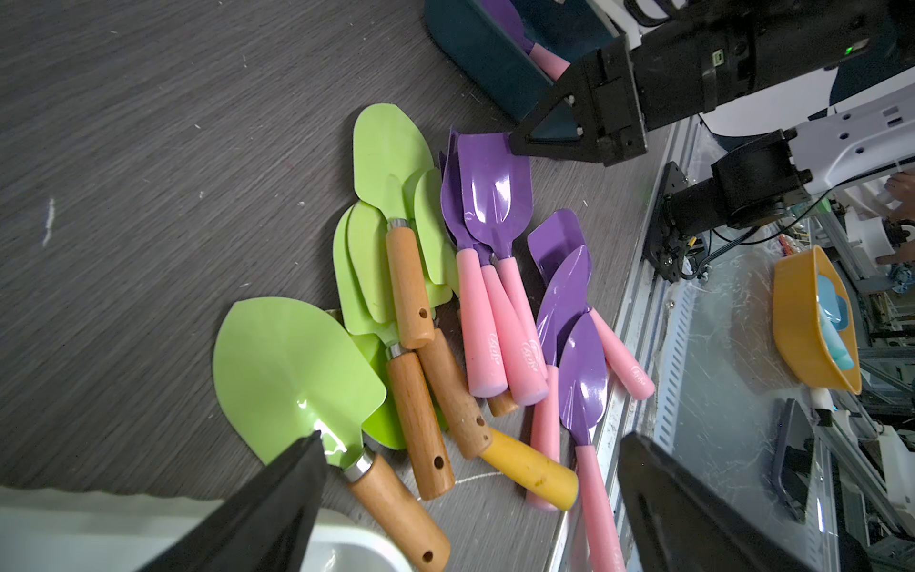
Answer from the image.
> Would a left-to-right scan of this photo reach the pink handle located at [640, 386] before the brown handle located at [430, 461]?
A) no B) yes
A)
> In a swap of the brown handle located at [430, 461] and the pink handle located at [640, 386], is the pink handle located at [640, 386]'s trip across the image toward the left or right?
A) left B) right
A)
